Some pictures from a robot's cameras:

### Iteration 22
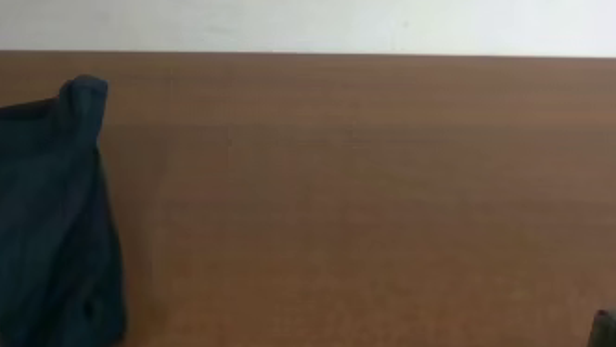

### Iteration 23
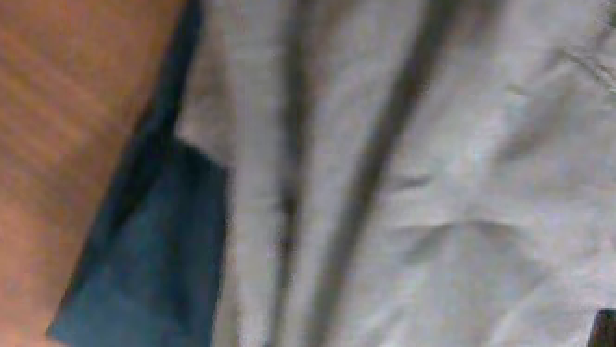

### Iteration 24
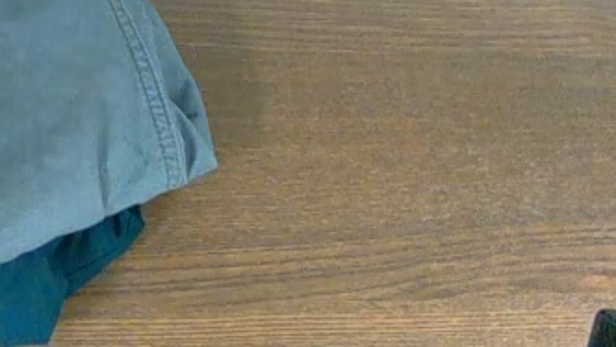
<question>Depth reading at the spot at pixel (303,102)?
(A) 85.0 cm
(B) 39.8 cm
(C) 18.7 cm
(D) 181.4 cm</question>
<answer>(B)</answer>
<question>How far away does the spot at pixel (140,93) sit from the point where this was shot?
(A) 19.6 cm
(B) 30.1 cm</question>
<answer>(B)</answer>
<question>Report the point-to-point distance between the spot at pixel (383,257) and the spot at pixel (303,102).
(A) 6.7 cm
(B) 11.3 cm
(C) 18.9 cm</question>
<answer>(B)</answer>
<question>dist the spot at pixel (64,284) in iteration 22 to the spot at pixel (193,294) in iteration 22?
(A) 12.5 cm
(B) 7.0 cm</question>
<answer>(B)</answer>
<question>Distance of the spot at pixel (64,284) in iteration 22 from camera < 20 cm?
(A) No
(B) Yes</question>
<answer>(A)</answer>
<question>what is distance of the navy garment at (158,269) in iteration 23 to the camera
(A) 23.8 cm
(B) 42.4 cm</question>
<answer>(A)</answer>
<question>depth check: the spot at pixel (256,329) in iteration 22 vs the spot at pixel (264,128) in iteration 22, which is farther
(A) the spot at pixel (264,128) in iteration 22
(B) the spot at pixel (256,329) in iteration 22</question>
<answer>(A)</answer>
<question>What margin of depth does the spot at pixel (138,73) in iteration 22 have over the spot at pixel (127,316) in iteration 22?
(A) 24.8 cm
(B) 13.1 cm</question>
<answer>(A)</answer>
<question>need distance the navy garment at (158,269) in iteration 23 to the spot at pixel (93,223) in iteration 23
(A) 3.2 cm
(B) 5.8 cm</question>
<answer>(A)</answer>
